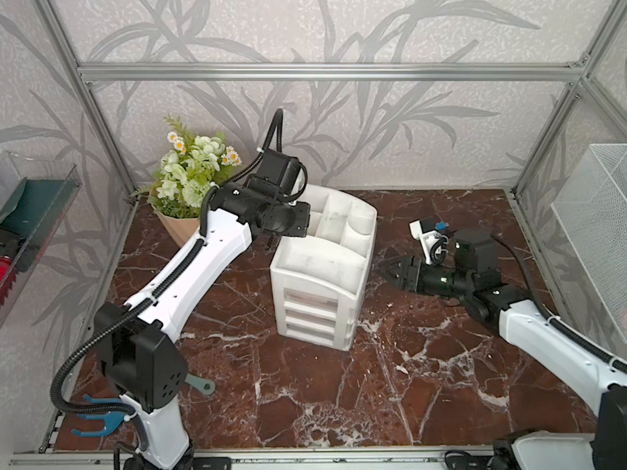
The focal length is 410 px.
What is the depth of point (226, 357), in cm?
90.4
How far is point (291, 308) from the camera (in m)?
0.837
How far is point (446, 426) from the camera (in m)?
0.816
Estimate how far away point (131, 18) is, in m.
0.885
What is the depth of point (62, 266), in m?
0.943
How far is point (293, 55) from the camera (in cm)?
95.5
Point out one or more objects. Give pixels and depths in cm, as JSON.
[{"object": "black clamp in tray", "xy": [10, 241], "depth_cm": 66.6}, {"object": "green card in tray", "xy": [38, 204], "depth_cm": 77.5}]
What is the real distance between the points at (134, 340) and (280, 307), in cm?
35.8
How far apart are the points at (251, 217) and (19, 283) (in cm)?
39.8
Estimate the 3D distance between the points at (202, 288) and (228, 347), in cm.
44.3
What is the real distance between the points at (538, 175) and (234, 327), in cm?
95.1
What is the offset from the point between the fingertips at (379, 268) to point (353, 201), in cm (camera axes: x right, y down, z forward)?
-4.7, -13.9, 4.9
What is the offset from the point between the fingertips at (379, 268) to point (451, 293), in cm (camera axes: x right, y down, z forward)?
11.0, 3.3, -10.5
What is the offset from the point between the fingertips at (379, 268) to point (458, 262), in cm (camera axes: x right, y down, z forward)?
11.0, -2.6, -13.7
